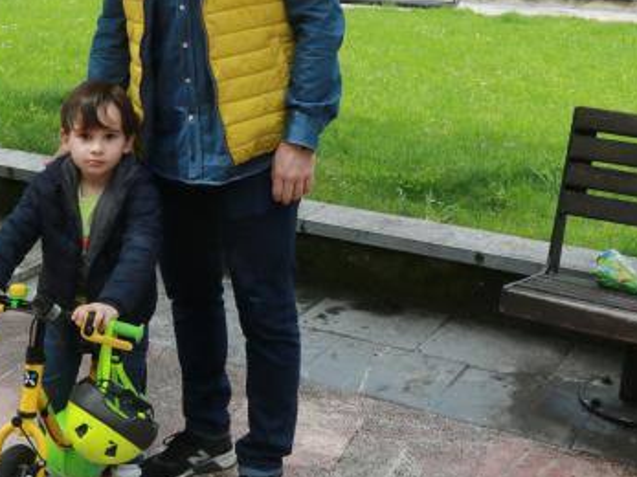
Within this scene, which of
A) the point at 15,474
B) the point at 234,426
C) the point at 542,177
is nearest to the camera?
the point at 15,474

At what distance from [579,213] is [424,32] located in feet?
30.7

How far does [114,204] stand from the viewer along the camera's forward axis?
10.3 feet

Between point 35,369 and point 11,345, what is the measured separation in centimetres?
157

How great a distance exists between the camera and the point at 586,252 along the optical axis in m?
4.79

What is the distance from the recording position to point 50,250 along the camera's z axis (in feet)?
10.6

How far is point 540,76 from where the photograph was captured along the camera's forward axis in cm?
1048

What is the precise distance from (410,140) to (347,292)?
8.18 ft

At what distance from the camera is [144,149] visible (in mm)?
3281

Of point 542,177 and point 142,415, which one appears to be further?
point 542,177

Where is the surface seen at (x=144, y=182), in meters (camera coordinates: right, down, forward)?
(-0.45, -0.14, 3.17)

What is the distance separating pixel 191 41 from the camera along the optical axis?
314cm

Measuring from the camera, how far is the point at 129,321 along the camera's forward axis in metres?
3.32

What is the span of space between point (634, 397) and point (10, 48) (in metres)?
7.82

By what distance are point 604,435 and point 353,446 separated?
82 centimetres

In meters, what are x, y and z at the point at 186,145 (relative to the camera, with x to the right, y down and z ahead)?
(-0.34, -0.24, 3.18)

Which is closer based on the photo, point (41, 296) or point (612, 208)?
point (41, 296)

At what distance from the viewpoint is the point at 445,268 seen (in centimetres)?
497

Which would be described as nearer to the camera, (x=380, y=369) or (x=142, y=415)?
(x=142, y=415)

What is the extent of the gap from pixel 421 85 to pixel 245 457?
6676 mm

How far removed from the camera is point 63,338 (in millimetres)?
3273

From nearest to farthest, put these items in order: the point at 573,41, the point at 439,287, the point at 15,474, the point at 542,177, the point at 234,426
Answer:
the point at 15,474 < the point at 234,426 < the point at 439,287 < the point at 542,177 < the point at 573,41

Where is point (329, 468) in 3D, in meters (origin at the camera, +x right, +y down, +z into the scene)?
(0.03, 0.68, 3.76)
